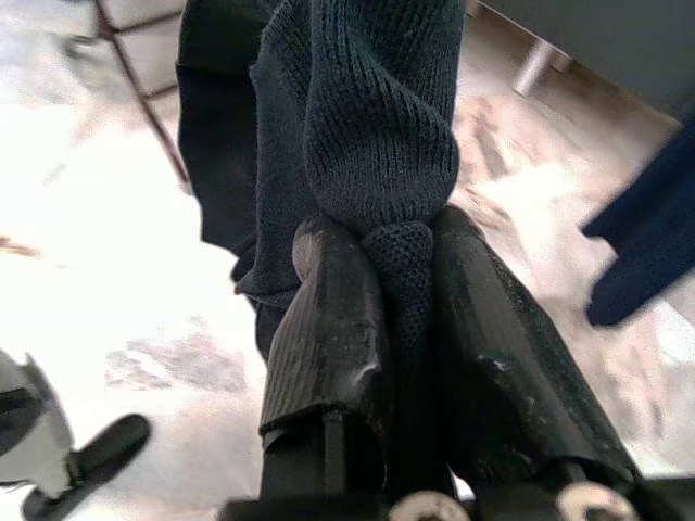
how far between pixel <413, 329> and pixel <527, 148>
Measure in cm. Approx. 131.5 cm.
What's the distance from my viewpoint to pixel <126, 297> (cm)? Approx. 84.2 cm.
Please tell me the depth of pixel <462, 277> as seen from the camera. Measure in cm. Approx. 6.3 cm.
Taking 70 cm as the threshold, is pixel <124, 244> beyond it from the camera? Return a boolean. True
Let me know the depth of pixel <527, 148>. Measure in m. Approx. 1.239 m.
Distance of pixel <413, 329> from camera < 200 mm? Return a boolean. True
